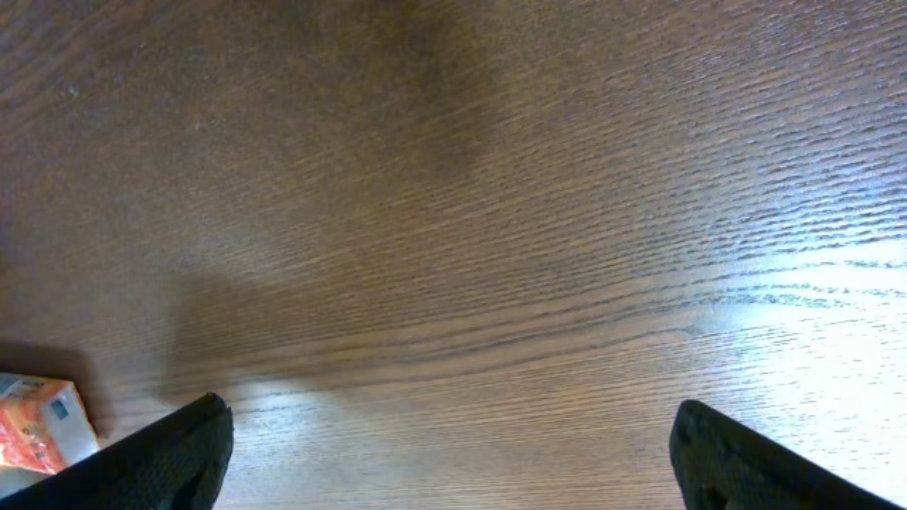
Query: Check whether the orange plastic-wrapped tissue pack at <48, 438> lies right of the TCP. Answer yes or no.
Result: No.
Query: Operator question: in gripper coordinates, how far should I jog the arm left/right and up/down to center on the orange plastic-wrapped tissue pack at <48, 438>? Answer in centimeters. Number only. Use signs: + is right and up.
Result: -22.8, -13.2
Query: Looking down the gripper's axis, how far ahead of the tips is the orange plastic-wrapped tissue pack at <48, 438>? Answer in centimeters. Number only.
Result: 11.8
